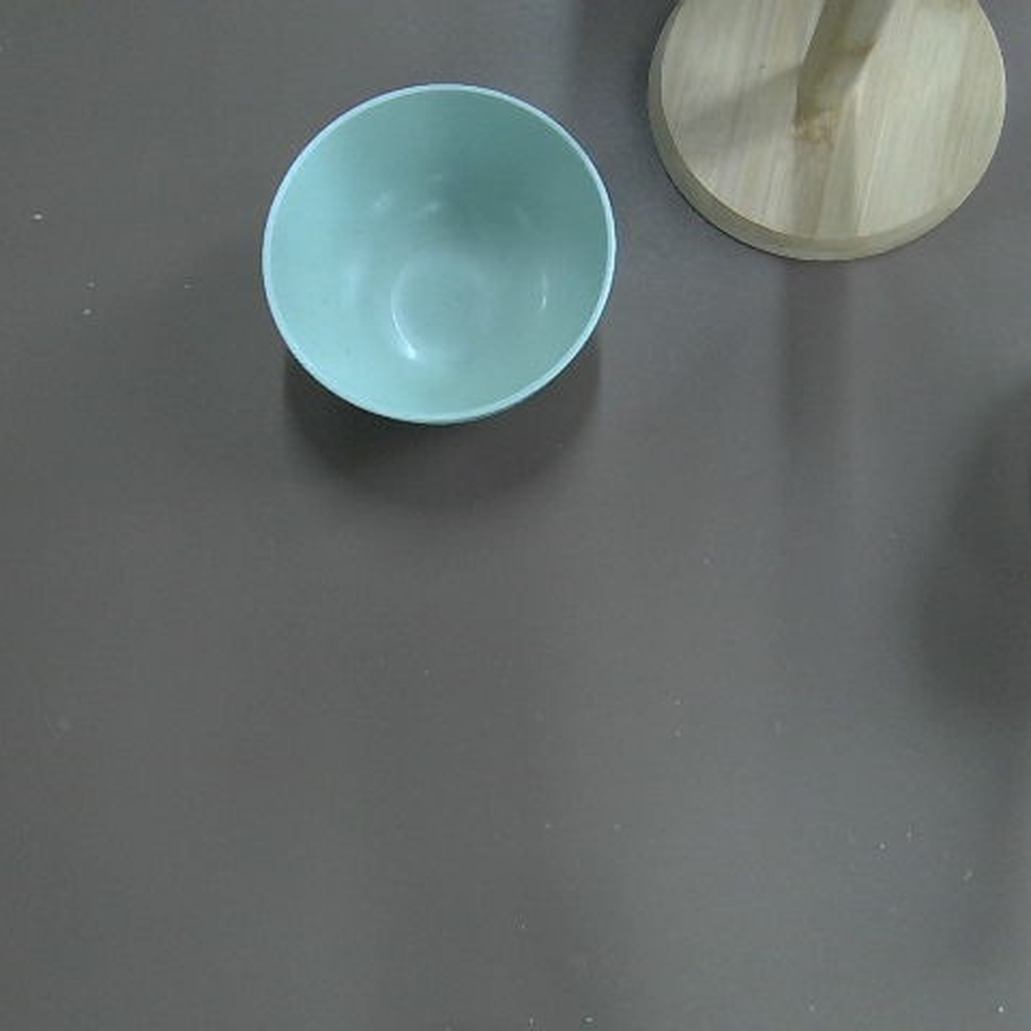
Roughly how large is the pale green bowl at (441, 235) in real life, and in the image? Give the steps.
True size ≈ 13.3 cm
Opposite edges: (263, 254), (613, 254)
Size in the image = 613 - 263 = 350 px
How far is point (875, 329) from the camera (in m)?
0.417
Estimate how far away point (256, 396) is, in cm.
43.2
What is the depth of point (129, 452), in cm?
43.2
